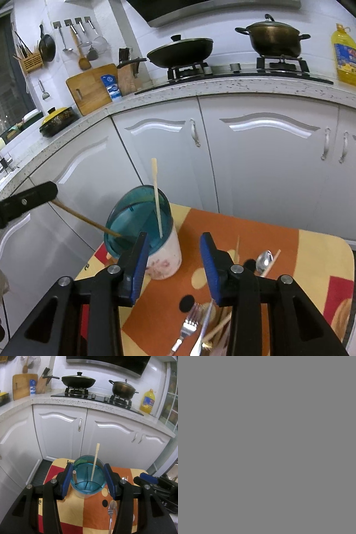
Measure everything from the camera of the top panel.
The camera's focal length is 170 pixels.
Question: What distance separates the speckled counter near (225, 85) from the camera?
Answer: 16.1 inches

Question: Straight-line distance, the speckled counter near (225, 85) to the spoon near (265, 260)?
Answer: 17.1 inches

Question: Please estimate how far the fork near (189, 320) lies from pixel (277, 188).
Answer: 21.0 inches

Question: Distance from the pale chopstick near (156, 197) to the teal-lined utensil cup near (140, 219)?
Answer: 2.4 inches

